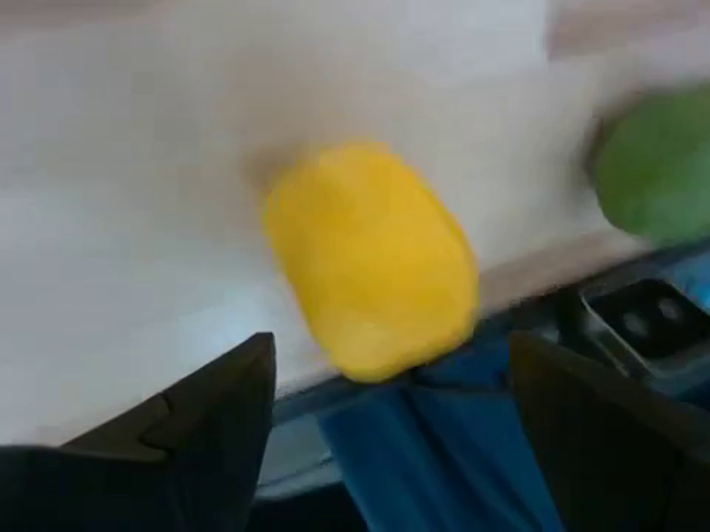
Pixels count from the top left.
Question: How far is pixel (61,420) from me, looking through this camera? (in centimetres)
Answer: Maybe 14.3 cm.

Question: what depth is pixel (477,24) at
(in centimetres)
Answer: It's 12.9 cm away.

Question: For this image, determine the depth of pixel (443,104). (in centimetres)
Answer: Its depth is about 13.8 cm.

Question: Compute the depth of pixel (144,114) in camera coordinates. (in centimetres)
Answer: I'd say 10.6 cm.

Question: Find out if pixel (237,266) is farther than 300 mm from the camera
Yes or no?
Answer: No.

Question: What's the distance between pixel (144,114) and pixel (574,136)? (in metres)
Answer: I get 0.140 m.

